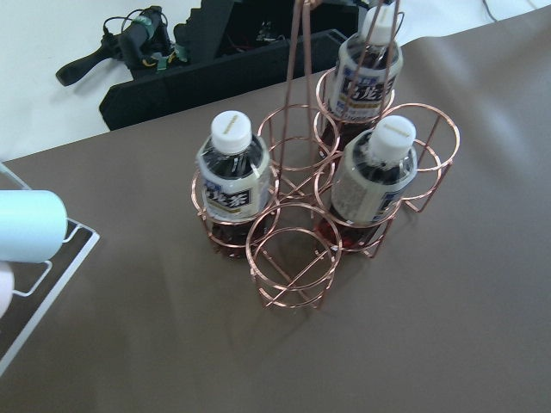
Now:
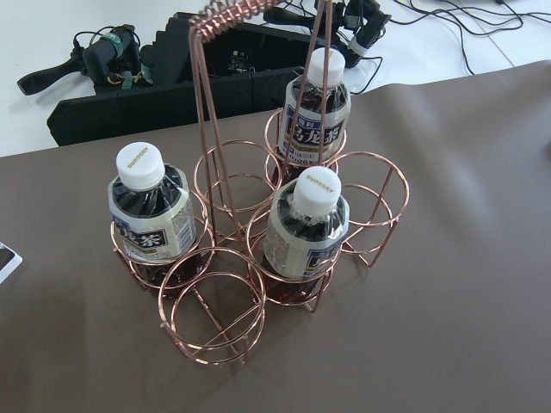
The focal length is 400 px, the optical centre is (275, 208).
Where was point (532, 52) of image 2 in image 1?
out of view
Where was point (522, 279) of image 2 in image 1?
out of view
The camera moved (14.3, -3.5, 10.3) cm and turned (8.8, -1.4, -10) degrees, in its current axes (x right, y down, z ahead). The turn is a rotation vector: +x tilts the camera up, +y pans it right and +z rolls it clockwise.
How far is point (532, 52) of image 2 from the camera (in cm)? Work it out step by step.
In image 1: out of view, so can't triangulate
Depth ≈ 83.2 cm
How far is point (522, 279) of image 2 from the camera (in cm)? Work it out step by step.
In image 1: out of view, so can't triangulate
Depth ≈ 42.9 cm
